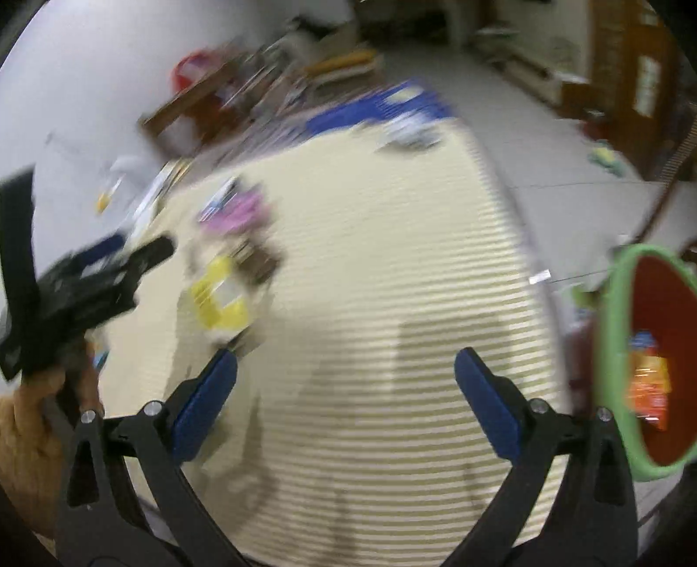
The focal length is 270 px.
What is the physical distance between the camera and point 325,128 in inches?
18.03

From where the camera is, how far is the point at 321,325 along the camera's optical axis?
0.265 metres

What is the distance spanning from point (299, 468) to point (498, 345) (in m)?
0.207

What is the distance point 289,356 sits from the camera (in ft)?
0.842

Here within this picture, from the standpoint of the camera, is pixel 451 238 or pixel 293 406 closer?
pixel 293 406

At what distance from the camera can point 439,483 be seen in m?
0.163

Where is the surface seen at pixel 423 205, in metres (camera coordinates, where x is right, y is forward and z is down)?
(0.090, 0.306, -0.093)

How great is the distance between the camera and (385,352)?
235 mm

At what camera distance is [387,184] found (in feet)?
1.115

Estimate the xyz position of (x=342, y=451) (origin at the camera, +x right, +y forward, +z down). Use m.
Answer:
(-0.005, 0.199, 0.144)

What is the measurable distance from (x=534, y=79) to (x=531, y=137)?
0.963 meters

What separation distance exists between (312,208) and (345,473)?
1.030ft

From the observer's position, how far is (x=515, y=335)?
0.672ft

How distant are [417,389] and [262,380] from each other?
14.9 cm

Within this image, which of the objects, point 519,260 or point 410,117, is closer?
point 519,260

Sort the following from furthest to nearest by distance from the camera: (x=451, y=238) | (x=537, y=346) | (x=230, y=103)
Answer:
(x=230, y=103) > (x=451, y=238) > (x=537, y=346)

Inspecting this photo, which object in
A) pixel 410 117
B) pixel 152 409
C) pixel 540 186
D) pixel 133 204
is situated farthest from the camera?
pixel 540 186

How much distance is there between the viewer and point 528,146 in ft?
4.349

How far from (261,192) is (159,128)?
26.87 inches

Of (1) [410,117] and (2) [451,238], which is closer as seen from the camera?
(2) [451,238]

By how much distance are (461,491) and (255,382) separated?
0.220m

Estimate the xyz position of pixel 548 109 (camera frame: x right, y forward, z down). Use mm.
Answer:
(1780, 1500, -1508)

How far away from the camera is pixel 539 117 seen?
146.2 centimetres
